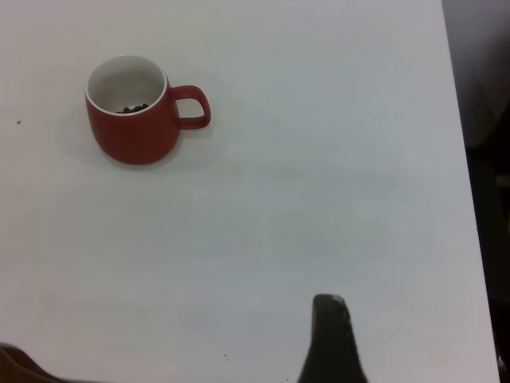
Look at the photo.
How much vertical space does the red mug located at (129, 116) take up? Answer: As it sits, the red mug located at (129, 116) is 8.6 cm tall.
